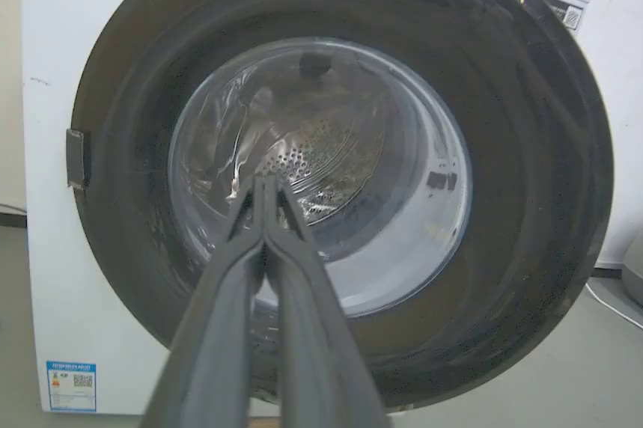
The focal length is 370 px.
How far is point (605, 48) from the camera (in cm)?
91.6
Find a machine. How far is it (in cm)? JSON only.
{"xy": [224, 63], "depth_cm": 38.1}
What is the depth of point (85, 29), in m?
0.356
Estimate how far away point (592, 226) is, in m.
0.286
